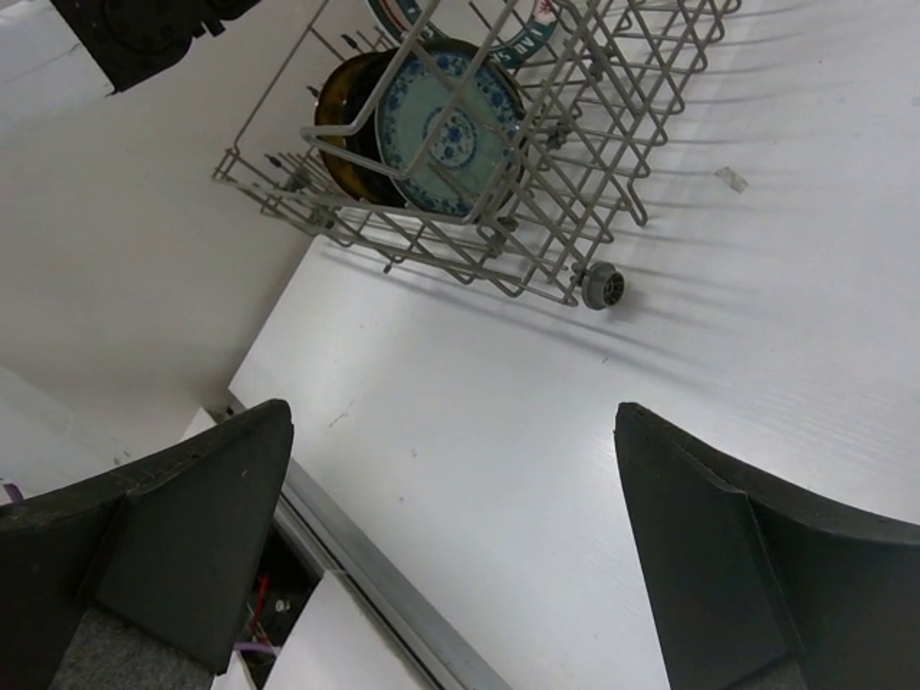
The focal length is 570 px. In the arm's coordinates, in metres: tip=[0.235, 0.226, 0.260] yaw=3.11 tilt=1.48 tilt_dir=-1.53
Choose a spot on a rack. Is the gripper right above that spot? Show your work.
Rack: pixel (554, 193)
Where the gripper would land: (737, 567)
Offset right in the picture ≈ -0.047 m
Offset up in the picture ≈ 0.259 m
Picture right, in the arm's axes = (cos(yaw), sin(yaw)) = (cos(3.11), sin(3.11)) = (-1.000, 0.032)
Picture up, in the arm's axes = (-sin(yaw), cos(yaw)) = (-0.032, -1.000)
Move = offset right * picture right + offset up * picture up = -0.047 * (-1.000, 0.032) + 0.259 * (-0.032, -1.000) = (0.039, -0.261) m
Target = tip + move = (0.235, 0.226) + (0.039, -0.261) = (0.274, -0.035) m
Length of the move = sqrt(0.039^2 + (-0.261)^2) = 0.264 m
Lined up (within 0.02 m)? 0.264 >= 0.02, so no
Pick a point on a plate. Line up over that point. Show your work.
Plate: pixel (467, 150)
Where the gripper would land: (737, 567)
Offset right in the picture ≈ -0.118 m
Offset up in the picture ≈ 0.346 m
Picture right, in the arm's axes = (cos(yaw), sin(yaw)) = (cos(3.11), sin(3.11)) = (-1.000, 0.032)
Picture up, in the arm's axes = (-sin(yaw), cos(yaw)) = (-0.032, -1.000)
Move = offset right * picture right + offset up * picture up = -0.118 * (-1.000, 0.032) + 0.346 * (-0.032, -1.000) = (0.107, -0.350) m
Target = tip + move = (0.235, 0.226) + (0.107, -0.350) = (0.342, -0.124) m
Length of the move = sqrt(0.107^2 + (-0.350)^2) = 0.366 m
Lined up before moving (within 0.02 m)? 0.366 >= 0.02, so no
